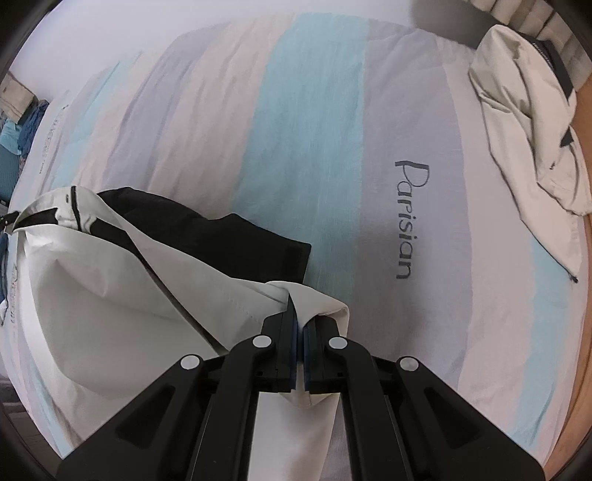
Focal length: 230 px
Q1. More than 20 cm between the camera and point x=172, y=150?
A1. Yes

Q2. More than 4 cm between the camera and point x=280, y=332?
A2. Yes

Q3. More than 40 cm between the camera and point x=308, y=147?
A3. No

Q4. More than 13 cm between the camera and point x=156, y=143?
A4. Yes

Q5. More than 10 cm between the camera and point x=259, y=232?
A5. Yes

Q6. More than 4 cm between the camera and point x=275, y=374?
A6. Yes

